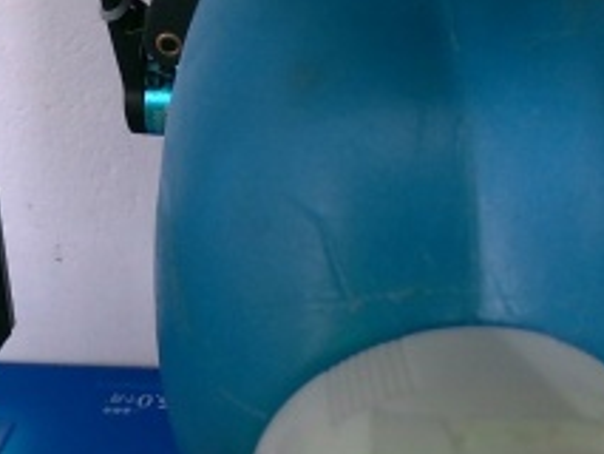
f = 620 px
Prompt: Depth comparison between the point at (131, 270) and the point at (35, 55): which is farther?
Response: Comparing the point at (131, 270) with the point at (35, 55), the object at greater depth is the point at (131, 270).

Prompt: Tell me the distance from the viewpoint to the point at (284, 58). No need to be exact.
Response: The camera's distance to the point at (284, 58) comes out to 62 mm.

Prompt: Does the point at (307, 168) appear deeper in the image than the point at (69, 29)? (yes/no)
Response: no

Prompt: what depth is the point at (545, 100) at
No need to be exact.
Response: The point at (545, 100) has a depth from the camera of 62 mm.

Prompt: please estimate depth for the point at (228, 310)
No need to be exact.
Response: Measured from the camera, the point at (228, 310) is 53 mm away.

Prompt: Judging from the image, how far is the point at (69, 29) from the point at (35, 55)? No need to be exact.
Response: The actual distance between the point at (69, 29) and the point at (35, 55) is close to 20 mm.

